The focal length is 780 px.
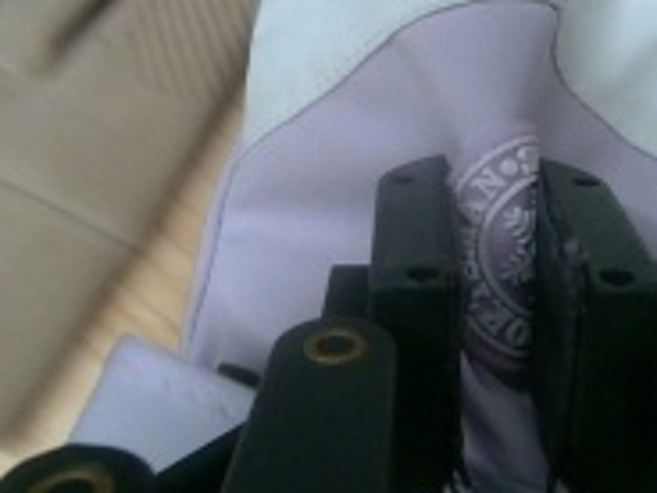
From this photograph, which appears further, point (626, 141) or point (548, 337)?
point (626, 141)

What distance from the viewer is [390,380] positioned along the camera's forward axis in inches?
2.66

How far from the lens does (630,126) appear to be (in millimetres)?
125

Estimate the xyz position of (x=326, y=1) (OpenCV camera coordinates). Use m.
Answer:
(0.000, -0.038, 0.119)

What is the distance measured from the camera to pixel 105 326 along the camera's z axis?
0.510 feet

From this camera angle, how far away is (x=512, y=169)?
0.328 feet

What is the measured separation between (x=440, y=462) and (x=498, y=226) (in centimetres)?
3.1

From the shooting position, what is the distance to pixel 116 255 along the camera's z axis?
16.0 centimetres

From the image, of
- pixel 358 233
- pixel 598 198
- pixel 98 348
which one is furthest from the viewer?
pixel 98 348

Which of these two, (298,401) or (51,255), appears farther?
(51,255)

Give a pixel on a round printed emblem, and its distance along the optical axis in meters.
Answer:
(508, 255), 0.096 meters

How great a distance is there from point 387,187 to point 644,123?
0.054m

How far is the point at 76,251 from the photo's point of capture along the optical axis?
16.2 centimetres

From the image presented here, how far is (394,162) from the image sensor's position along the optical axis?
11.4 centimetres

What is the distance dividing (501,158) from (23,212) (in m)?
0.109

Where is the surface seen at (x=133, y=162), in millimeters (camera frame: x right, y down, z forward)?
(-40, -18, 167)

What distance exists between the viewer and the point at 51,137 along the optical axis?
0.568 ft
